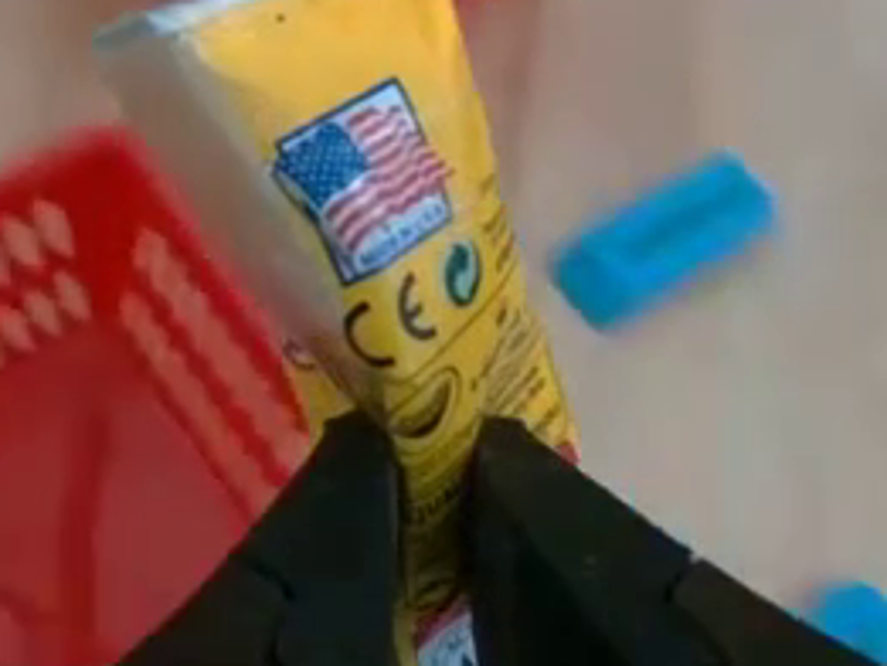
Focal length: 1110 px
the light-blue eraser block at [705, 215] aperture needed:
2 cm
